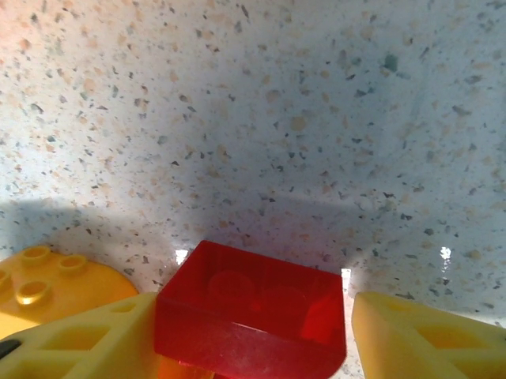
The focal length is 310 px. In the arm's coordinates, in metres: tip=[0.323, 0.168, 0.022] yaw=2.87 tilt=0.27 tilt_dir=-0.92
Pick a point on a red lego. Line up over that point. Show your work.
Red lego: pixel (253, 308)
Where the gripper would land: (258, 307)
Offset right in the picture: about 0.001 m
Offset up in the picture: about 0.007 m
Picture right, in the arm's axes = (cos(yaw), sin(yaw)) = (cos(2.87), sin(2.87)) = (-0.963, 0.268)
Picture up, in the arm's axes = (-sin(yaw), cos(yaw)) = (-0.268, -0.963)
Move = offset right * picture right + offset up * picture up = 0.001 * (-0.963, 0.268) + 0.007 * (-0.268, -0.963) = (-0.003, -0.006) m
Goal = tip + move = (0.323, 0.168) + (-0.003, -0.006) = (0.320, 0.162) m
Length of the move = sqrt((-0.003)^2 + (-0.006)^2) = 0.007 m
Lined up before moving (within 0.02 m)? 0.007 < 0.02, so yes
